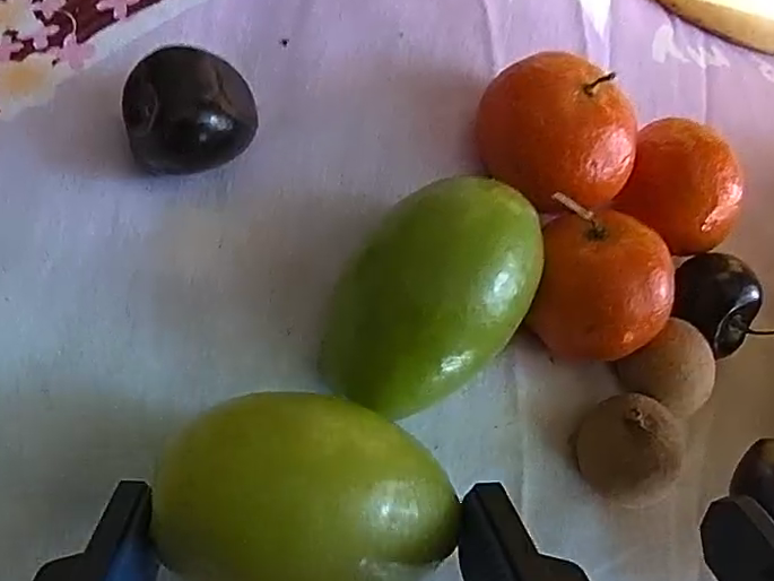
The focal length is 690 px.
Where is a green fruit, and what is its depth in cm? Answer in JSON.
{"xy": [292, 501], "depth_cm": 10.0}
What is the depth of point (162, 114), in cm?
13.6
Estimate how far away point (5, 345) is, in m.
0.132
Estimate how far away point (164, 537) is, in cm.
10.4
